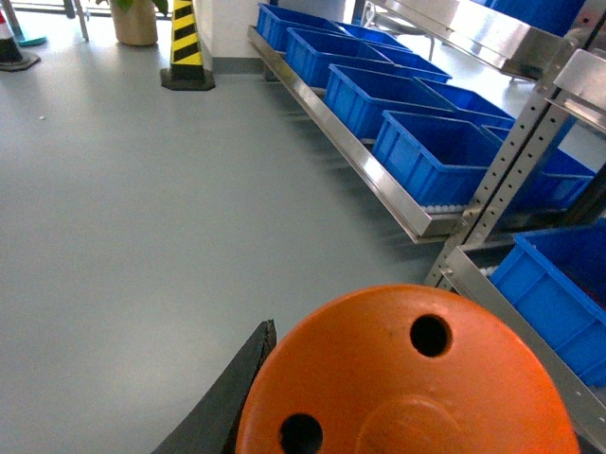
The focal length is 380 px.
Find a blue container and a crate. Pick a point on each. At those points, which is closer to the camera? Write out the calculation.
Blue container: pixel (312, 51), depth ≈ 177.9 cm
Crate: pixel (552, 274), depth ≈ 87.4 cm
Depths: 87.4 < 177.9
Answer: crate
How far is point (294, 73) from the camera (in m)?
1.935
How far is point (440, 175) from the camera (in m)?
1.193
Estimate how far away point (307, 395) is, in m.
0.074
